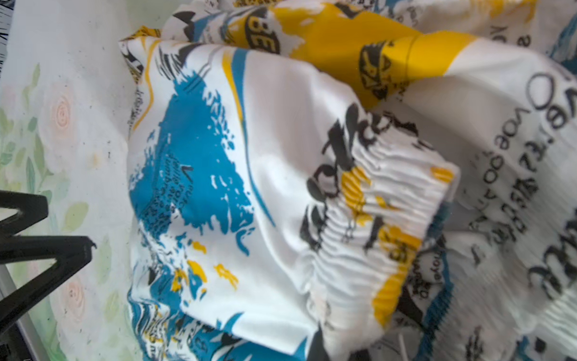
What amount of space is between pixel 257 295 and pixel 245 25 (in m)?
0.107

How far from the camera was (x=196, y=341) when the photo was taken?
15.1cm

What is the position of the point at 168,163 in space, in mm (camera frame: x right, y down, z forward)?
(-52, -7, 155)

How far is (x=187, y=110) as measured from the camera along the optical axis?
0.455 feet

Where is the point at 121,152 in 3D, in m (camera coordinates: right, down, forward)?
(-0.147, -0.024, 0.317)

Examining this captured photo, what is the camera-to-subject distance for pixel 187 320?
0.156 meters

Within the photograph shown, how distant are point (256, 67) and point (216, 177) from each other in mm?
43

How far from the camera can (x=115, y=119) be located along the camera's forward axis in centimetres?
32.1

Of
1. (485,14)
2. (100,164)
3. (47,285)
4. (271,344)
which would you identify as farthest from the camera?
(100,164)

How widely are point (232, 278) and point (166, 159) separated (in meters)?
0.062

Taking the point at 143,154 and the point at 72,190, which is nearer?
the point at 143,154

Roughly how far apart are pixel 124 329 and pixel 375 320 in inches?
12.04

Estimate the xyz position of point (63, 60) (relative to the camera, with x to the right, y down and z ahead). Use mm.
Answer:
(-234, -121, 379)

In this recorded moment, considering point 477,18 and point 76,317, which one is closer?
point 477,18

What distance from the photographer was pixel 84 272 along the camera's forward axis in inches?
14.40

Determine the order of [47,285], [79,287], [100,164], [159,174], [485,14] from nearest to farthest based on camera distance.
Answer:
[485,14] → [159,174] → [47,285] → [100,164] → [79,287]

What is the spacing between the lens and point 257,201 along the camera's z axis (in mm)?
114

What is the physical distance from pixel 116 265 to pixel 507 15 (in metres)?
0.348

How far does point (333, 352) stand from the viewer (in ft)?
0.262

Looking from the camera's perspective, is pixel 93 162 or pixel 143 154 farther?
pixel 93 162

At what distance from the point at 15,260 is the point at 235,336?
11.5 cm

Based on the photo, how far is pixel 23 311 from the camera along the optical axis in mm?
184

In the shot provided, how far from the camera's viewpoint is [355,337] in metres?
0.082
